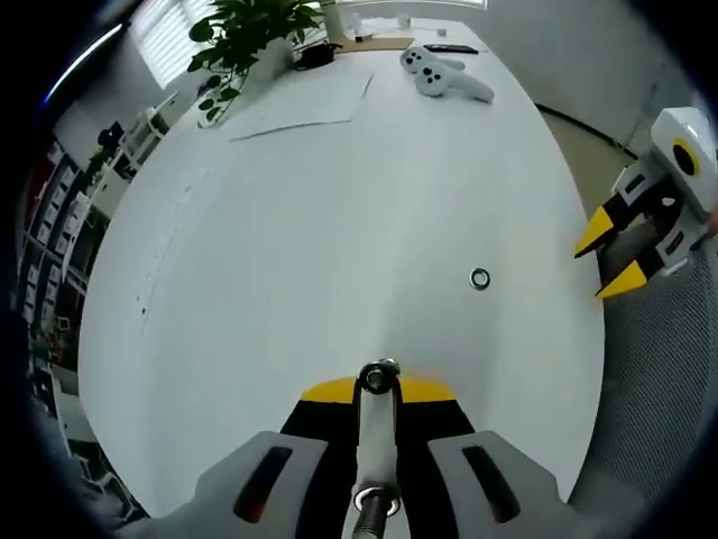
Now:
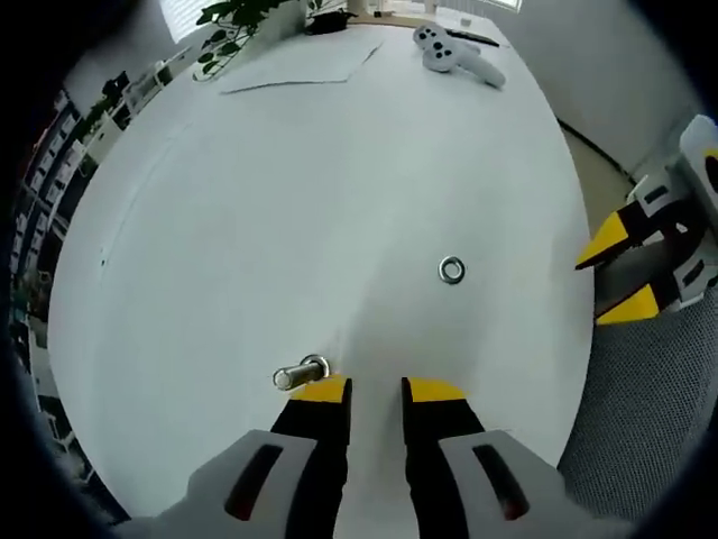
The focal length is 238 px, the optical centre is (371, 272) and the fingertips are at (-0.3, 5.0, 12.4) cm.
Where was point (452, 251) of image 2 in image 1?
[475, 262]
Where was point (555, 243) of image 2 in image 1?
[557, 235]
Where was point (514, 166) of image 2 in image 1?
[513, 177]
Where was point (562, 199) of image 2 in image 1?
[557, 194]
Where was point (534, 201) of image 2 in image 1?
[534, 204]
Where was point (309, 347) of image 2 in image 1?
[357, 361]
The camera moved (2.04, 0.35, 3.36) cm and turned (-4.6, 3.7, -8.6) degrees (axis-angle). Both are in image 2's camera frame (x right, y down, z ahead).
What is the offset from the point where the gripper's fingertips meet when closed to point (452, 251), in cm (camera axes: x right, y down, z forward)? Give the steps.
In image 1: (475, 262)
Lens distortion: small
Without the rotation = (475, 262) rotated by (4.6, -3.7, 8.6) degrees = (459, 258)
Disparity in x = 459 - 452 = 7 px, too small to triangulate
Depth ≈ 16.6 cm
Right of the camera ≈ 5.9 cm
Down from the camera ≈ -1.6 cm
Offset = (right, down, depth) - fingertips = (5.9, -1.6, 16.6) - (-0.3, 5.0, 12.4) = (6.2, -6.6, 4.2) cm
Between the fingers? no
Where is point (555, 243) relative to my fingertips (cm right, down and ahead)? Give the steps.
In image 1: (557, 235)
Lens distortion: too large to triangulate
Depth ≈ 16.6 cm
Right of the camera ≈ 16.7 cm
Down from the camera ≈ -2.7 cm
Offset = (right, down, depth) - fingertips = (16.7, -2.7, 16.6) - (-0.3, 5.0, 12.4) = (17.0, -7.7, 4.2) cm
Between the fingers? no
